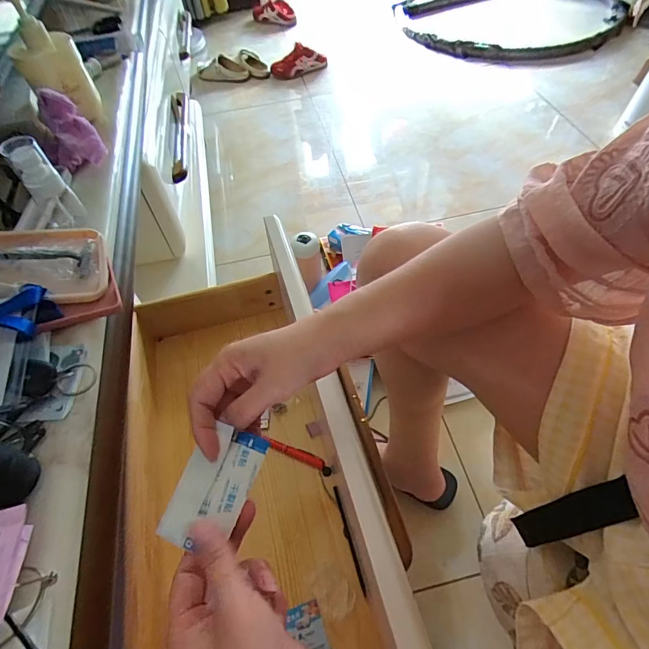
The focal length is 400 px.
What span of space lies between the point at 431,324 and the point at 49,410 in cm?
31.5

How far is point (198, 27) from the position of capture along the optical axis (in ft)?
3.74

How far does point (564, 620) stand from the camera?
347 mm

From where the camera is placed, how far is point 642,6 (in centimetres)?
172.1

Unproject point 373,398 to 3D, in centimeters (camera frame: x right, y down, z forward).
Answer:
(9.6, 14.5, 78.3)

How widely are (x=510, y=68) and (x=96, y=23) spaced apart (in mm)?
1337

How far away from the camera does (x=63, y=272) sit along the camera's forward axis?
0.36 meters

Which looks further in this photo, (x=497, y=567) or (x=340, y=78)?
(x=340, y=78)

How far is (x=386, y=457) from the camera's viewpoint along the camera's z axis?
1.923ft

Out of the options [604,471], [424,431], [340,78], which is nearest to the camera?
[604,471]

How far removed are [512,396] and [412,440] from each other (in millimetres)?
214

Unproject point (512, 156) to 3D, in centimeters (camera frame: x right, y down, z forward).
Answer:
(59.7, -53.5, 126.6)

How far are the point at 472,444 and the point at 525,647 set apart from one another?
15.91 inches

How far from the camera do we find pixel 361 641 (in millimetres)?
428

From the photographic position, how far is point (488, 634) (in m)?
0.59

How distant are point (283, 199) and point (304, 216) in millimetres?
72

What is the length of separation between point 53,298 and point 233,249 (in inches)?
25.28

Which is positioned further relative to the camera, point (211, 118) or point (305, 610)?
point (211, 118)

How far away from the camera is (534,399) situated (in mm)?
380

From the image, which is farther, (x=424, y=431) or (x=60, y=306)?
(x=424, y=431)

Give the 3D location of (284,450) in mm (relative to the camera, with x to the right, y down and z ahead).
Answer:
(-54, 171, 543)

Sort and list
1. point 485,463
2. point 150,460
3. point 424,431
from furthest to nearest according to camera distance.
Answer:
point 485,463, point 424,431, point 150,460

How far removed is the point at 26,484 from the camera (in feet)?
0.88
